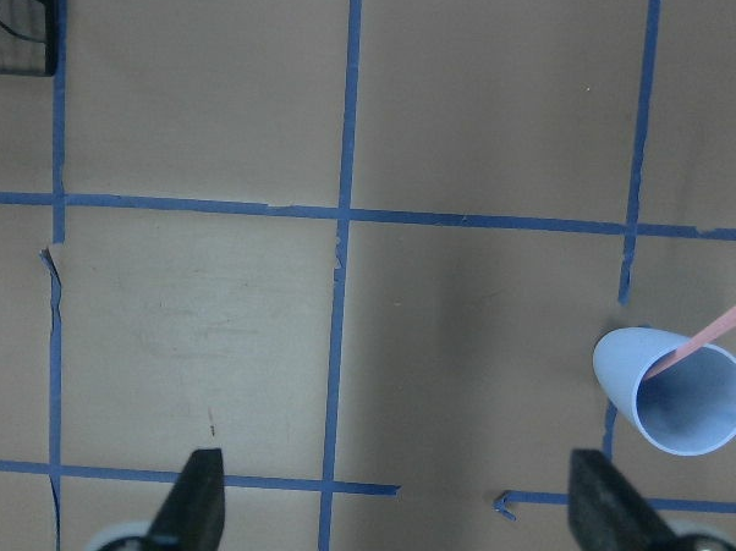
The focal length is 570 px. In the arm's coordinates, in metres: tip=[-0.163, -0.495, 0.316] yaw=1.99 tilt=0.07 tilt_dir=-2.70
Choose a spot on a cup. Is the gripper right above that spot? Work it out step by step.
Cup: at (669, 386)
Where the gripper would land: (366, 311)
Gap right in the picture ≈ 0.245 m
Gap up in the picture ≈ -0.063 m
Picture right, in the arm's axes = (cos(yaw), sin(yaw)) = (cos(1.99), sin(1.99)) = (-0.407, 0.913)
Picture up, in the arm's axes = (-sin(yaw), cos(yaw)) = (-0.913, -0.407)
Move = gap right × picture right + gap up × picture up = 0.245 × (-0.407, 0.913) + (-0.063) × (-0.913, -0.407) = (-0.042, 0.249) m
New position = tip + move = (-0.163, -0.495) + (-0.042, 0.249) = (-0.205, -0.246) m
Distance to move = √((-0.042)² + 0.249²) = 0.253 m
Lined up (within 0.02 m)? 0.253 ≥ 0.02, so no
